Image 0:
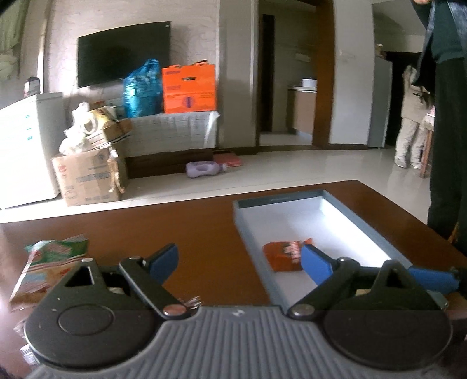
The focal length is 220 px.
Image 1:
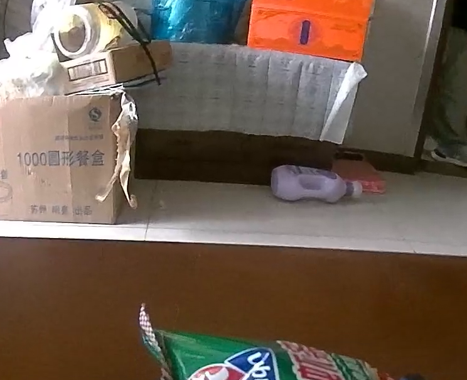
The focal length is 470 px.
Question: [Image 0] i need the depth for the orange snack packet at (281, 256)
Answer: 0.8 feet

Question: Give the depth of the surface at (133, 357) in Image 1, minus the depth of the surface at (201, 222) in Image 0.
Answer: -0.5 feet

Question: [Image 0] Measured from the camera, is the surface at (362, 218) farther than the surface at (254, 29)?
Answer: no

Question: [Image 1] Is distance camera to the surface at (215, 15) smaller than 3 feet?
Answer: no

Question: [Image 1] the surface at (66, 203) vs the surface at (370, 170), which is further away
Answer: the surface at (370, 170)

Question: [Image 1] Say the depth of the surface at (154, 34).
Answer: 5.4 feet

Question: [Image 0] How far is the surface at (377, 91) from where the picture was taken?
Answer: 7.7 feet

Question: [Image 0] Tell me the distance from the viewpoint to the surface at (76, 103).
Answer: 5.1 feet

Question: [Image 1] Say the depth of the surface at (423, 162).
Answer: 7.6 feet

